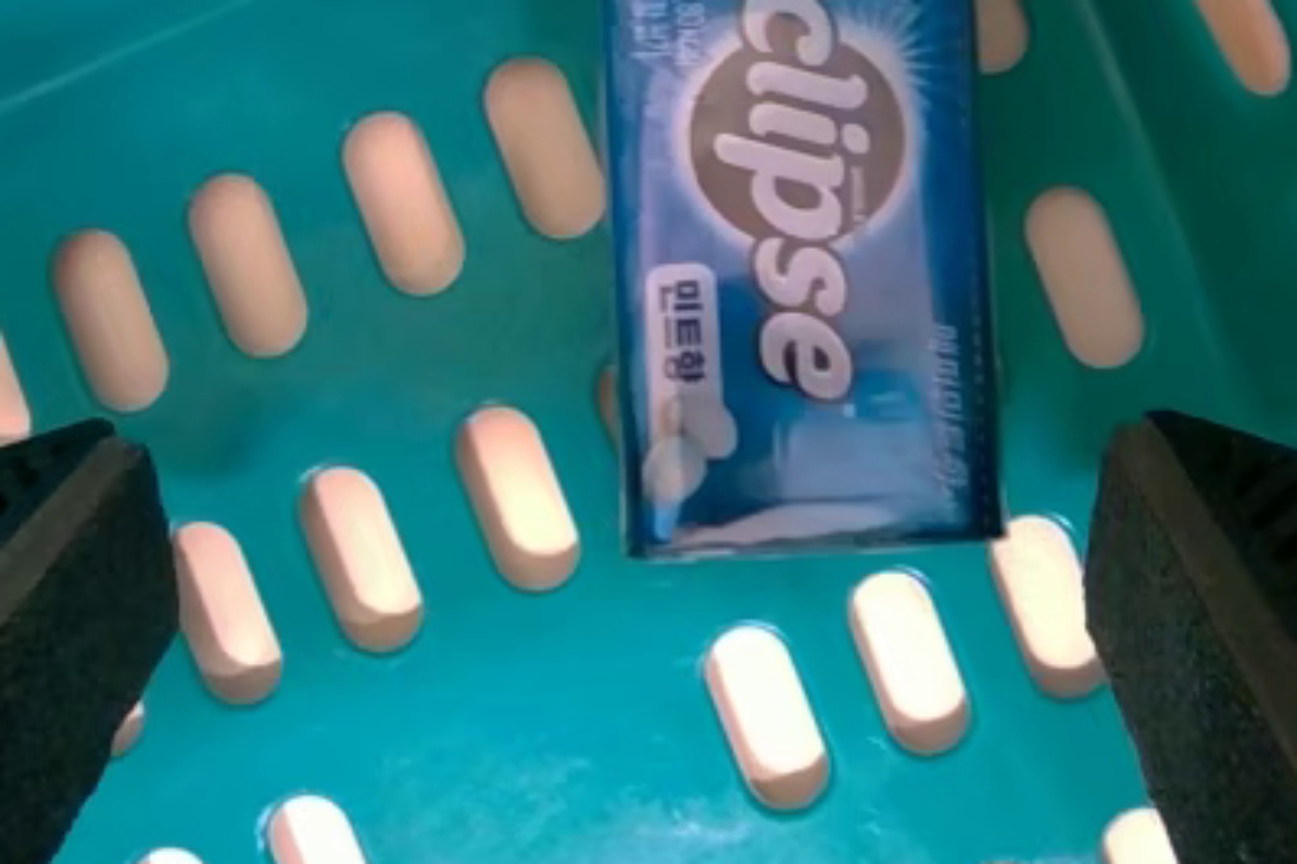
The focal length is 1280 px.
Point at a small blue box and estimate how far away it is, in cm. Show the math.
Location: (793, 154)
Endpoints: (609, 182), (973, 162)
Size in the image = √((973 - 609)² + (182 - 162)²) = 365 px
Real size ≈ 3.8 cm
Distance from the camera = focal length · real size / size in the image = 1280 · 3.8 / 365 = 13.3 cm
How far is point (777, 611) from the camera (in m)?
0.153
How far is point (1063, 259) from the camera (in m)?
0.152
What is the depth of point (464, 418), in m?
0.153
